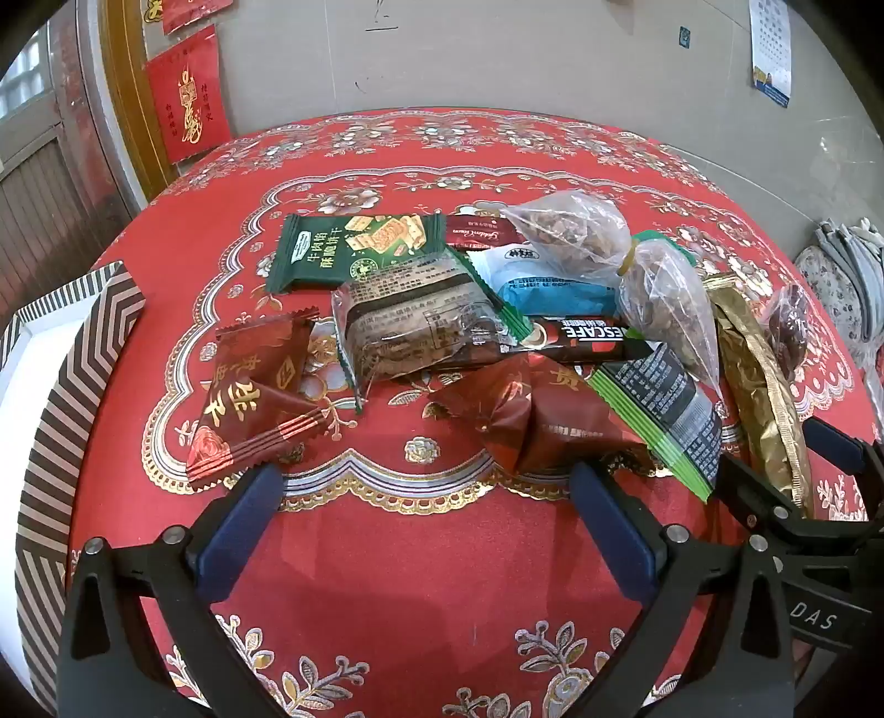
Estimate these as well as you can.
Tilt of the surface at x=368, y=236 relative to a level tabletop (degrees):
14
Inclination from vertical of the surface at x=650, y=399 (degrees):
46
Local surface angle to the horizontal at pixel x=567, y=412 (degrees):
10
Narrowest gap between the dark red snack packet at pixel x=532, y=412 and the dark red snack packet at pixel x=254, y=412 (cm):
4
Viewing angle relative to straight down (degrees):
37
